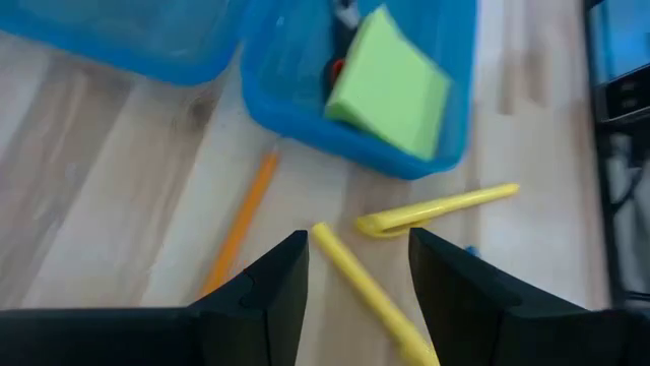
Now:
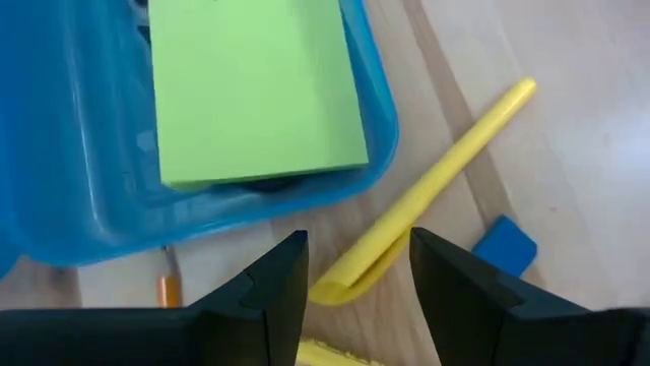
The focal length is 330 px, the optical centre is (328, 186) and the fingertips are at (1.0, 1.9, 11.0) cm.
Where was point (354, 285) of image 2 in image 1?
[385, 230]
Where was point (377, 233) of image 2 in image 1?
[407, 211]
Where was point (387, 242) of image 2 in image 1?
[411, 219]
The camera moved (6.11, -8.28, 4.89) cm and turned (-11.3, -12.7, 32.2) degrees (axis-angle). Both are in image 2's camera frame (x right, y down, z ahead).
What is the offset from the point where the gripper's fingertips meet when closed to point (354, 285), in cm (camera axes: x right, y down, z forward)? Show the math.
Match in image 1: (385, 230)
Lens distortion: small
Without the rotation = (385, 230) rotated by (11.3, 12.7, -32.2) degrees = (459, 108)
Parallax in y = 108 - 285 = -177 px
Pixels from centre = 108 - 186 = -78 px
Depth = (focal length * move down - pixels from centre * move ahead) / parallax = (330 * (-8.28) - (-78) * 4.89) / (-177) = (-2732.4 - (-381.42)) / (-177) = -2350.98 / (-177) = 13.3 cm
Right of the camera = (x - centre x) * depth / focal length = (354 - 328) * 13.3 / 330 = 1.0 cm
Down from the camera = (y - centre y) * depth / focal length = (285 - 186) * 13.3 / 330 = 4.0 cm
From the fingertips = (right, down, depth) - fingertips = (1.0, 4.0, 13.3) - (1.0, 1.9, 11.0) = (0.0, 2.1, 2.3) cm
Would closing now pinch that exact spot? no
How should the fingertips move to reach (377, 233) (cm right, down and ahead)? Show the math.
Match in image 1: (407, 211)
Lens distortion: small
Without the rotation = (407, 211) rotated by (11.3, 12.7, -32.2) degrees = (471, 76)
Parallax in y = 76 - 233 = -157 px
Pixels from centre = 76 - 186 = -110 px
Depth = (focal length * move down - pixels from centre * move ahead) / parallax = (330 * (-8.28) - (-110) * 4.89) / (-157) = (-2732.4 - (-537.9)) / (-157) = -2194.5 / (-157) = 14.0 cm
Right of the camera = (x - centre x) * depth / focal length = (377 - 328) * 14.0 / 330 = 2.1 cm
Down from the camera = (y - centre y) * depth / focal length = (233 - 186) * 14.0 / 330 = 2.0 cm
From the fingertips = (right, down, depth) - fingertips = (2.1, 2.0, 14.0) - (1.0, 1.9, 11.0) = (1.1, 0.1, 3.0) cm
Would closing now pinch that exact spot? no
